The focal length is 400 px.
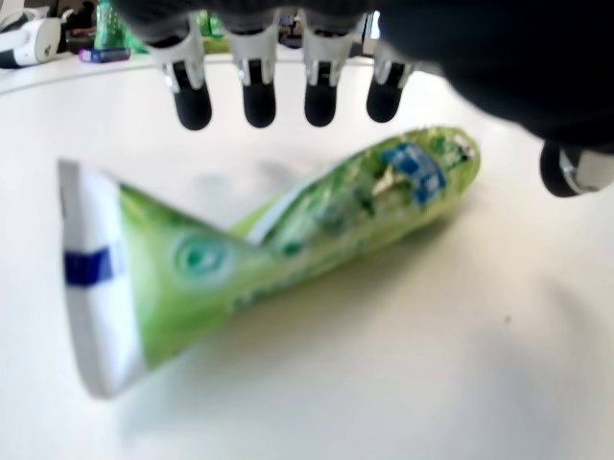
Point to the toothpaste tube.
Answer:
(317,231)

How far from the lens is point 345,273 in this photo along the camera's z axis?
0.134 meters
